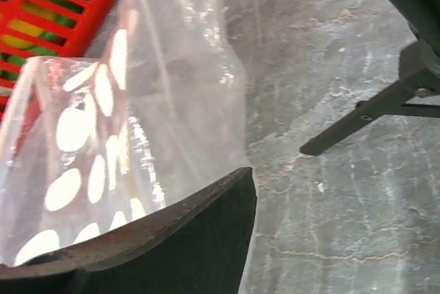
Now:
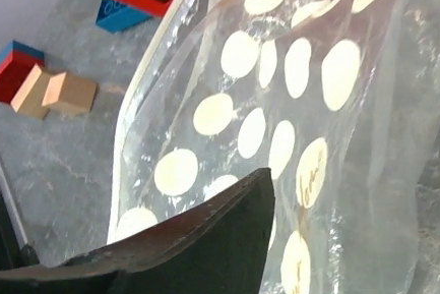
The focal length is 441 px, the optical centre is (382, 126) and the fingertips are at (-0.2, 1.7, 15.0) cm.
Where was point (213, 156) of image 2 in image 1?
[67, 225]
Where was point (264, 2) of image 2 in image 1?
[79, 78]
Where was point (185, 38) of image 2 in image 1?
[22, 146]
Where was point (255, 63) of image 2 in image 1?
[89, 130]
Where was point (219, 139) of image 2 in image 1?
[71, 207]
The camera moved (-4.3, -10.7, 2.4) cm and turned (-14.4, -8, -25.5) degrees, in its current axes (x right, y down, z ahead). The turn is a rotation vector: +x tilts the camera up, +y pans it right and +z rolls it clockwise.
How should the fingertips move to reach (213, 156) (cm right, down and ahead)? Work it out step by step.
Match in image 1: (67, 225)
Lens distortion: small
Corrected for the turn = (67, 225) rotated by (14.4, 8, 25.5) degrees = (160, -9)
Disparity in y = -9 - 156 = -165 px
Pixels from centre = -9 - 126 = -135 px
Depth = (focal length * move down - pixels from centre * move ahead) / disparity = (441 * (-10.7) - (-135) * 2.4) / (-165) = (-4718.7 - (-324)) / (-165) = -4394.7 / (-165) = 26.6 cm
Right of the camera = (x - centre x) * depth / focal length = (213 - 382) * 26.6 / 441 = -10.2 cm
Down from the camera = (y - centre y) * depth / focal length = (156 - 126) * 26.6 / 441 = 1.8 cm
From the fingertips = (right, down, depth) - fingertips = (-10.2, 1.8, 26.6) - (-0.2, 1.7, 15.0) = (-10.0, 0.1, 11.6) cm
Between the fingers? no
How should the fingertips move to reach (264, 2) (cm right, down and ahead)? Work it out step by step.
Match in image 1: (79, 78)
Lens distortion: small
Corrected for the turn = (79, 78) rotated by (14.4, 8, 25.5) degrees = (211, -146)
Disparity in y = -146 - 2 = -148 px
Pixels from centre = -146 - 126 = -272 px
Depth = (focal length * move down - pixels from centre * move ahead) / disparity = (441 * (-10.7) - (-272) * 2.4) / (-148) = (-4718.7 - (-652.8)) / (-148) = -4065.9 / (-148) = 27.5 cm
Right of the camera = (x - centre x) * depth / focal length = (264 - 382) * 27.5 / 441 = -7.4 cm
Down from the camera = (y - centre y) * depth / focal length = (2 - 126) * 27.5 / 441 = -7.7 cm
From the fingertips = (right, down, depth) - fingertips = (-7.4, -7.7, 27.5) - (-0.2, 1.7, 15.0) = (-7.2, -9.4, 12.5) cm
Between the fingers? no
